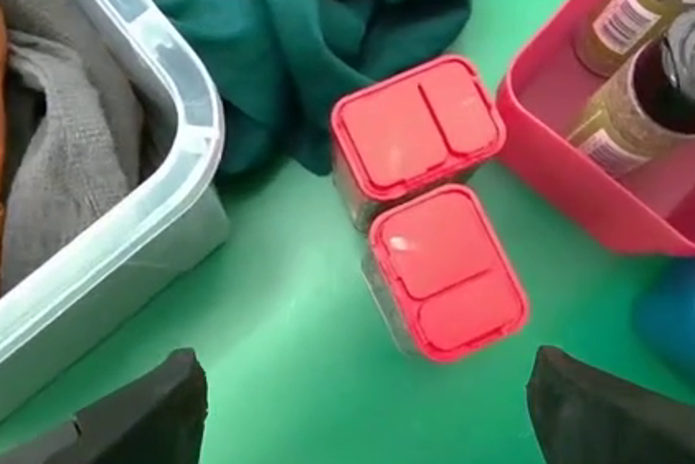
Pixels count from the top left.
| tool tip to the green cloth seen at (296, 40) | 170mm |
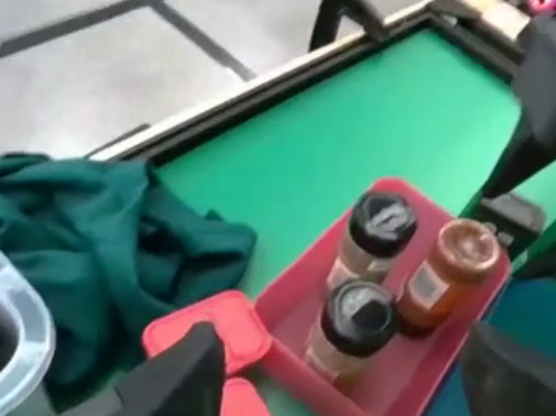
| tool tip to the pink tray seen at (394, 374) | 293mm |
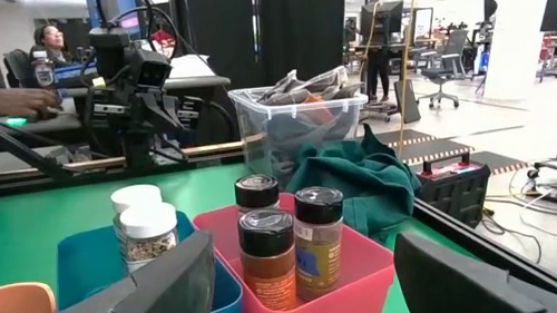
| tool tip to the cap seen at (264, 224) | 176mm |
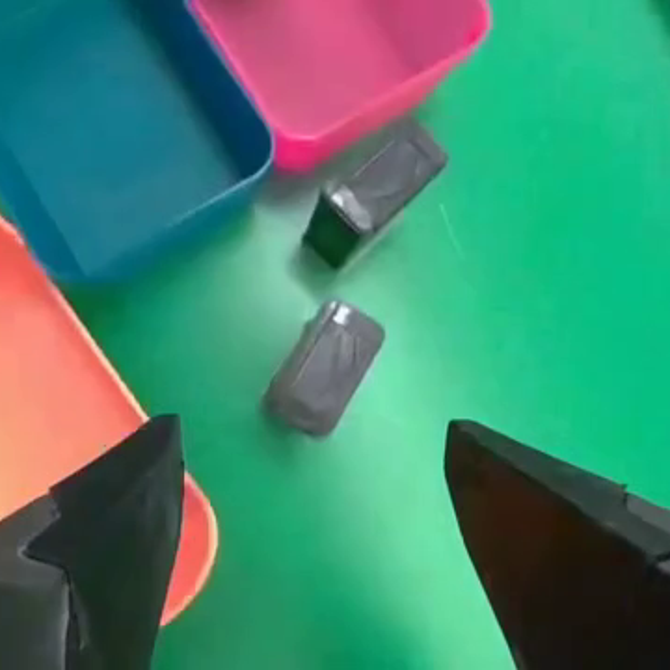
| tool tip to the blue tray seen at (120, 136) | 292mm |
